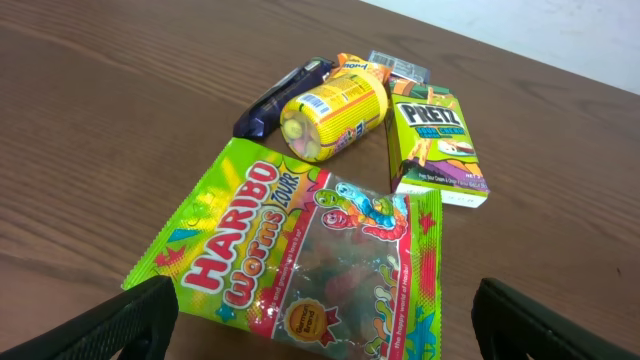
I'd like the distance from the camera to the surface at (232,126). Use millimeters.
About 298 mm from the camera.
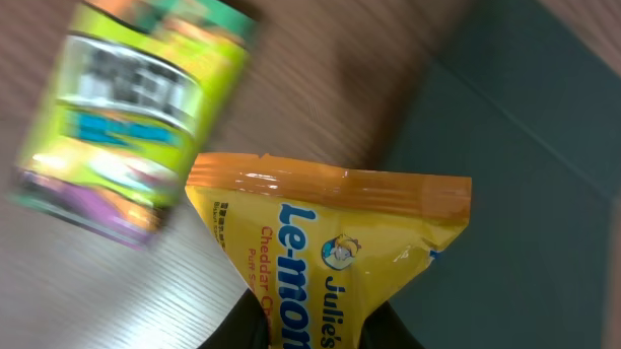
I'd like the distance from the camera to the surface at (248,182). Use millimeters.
About 70 mm from the camera.
